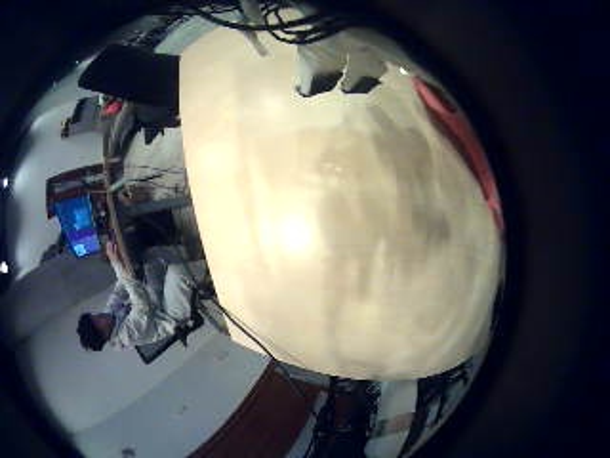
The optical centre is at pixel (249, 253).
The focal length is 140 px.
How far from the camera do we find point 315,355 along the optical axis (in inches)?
7.89

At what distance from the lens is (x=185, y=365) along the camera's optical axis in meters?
1.31

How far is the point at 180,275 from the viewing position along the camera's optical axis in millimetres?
840

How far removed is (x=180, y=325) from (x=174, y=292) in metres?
0.32

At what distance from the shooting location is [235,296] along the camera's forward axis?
10.08 inches

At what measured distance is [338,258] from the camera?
5.34 inches

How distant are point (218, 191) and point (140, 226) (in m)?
1.66

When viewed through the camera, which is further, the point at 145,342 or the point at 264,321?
the point at 145,342

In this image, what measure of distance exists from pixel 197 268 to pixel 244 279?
911mm

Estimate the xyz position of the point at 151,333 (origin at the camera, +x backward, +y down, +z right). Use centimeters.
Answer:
(-83.6, 58.6, -72.3)

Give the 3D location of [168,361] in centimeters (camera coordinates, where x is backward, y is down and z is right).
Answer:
(-131.4, 130.9, -97.9)

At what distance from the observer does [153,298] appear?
3.030 feet

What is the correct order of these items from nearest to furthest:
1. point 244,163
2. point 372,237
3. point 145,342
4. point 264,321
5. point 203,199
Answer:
point 372,237, point 244,163, point 203,199, point 264,321, point 145,342

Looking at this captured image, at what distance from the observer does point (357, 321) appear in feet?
0.47

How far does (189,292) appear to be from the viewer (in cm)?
92.3

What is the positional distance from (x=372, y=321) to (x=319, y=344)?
9.3cm

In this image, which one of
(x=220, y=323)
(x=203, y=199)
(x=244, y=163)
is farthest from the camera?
(x=220, y=323)

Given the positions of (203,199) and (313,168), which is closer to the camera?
(313,168)

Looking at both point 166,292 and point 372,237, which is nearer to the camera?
point 372,237

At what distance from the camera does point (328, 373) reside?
19.7cm

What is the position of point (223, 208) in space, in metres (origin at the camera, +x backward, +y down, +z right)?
(-0.198, -0.065, -0.037)

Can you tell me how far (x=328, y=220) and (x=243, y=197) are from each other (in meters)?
0.10

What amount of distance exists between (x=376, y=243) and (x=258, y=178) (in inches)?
5.64
